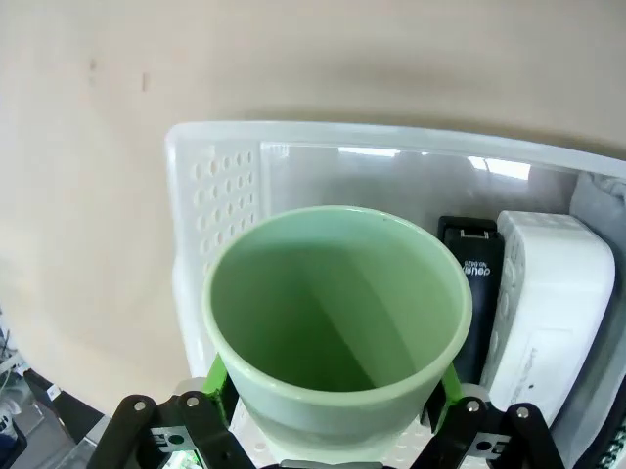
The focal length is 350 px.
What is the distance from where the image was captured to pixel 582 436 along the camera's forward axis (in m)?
0.116

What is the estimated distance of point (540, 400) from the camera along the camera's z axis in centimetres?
13.6

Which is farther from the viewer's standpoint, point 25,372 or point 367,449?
point 25,372

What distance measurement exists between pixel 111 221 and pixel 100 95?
0.343 feet

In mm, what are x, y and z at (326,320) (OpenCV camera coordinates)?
(6, 33, 149)

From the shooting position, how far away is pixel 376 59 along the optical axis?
0.568ft

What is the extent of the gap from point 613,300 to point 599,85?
0.123m

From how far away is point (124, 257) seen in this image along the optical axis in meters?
0.272

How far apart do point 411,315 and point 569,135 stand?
0.471 feet

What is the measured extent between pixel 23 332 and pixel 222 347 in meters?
0.529

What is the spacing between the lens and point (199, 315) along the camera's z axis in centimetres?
17.4

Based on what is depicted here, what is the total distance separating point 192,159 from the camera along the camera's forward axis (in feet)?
0.483

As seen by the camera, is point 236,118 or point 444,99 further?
point 236,118

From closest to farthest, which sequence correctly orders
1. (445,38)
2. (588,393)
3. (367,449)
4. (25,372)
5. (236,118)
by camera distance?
(367,449) → (588,393) → (445,38) → (236,118) → (25,372)

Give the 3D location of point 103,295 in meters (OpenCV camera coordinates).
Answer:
(-0.204, 0.051, 0.298)

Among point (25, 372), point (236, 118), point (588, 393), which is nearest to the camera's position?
point (588, 393)

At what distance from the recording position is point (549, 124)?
0.519 feet

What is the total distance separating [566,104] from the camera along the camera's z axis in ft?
0.494

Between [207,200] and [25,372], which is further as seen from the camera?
[25,372]

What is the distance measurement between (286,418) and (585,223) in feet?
0.546

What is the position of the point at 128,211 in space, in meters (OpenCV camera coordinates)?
(-0.146, -0.025, 0.253)

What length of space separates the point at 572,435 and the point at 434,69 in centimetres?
20.6

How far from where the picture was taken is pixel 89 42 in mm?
209
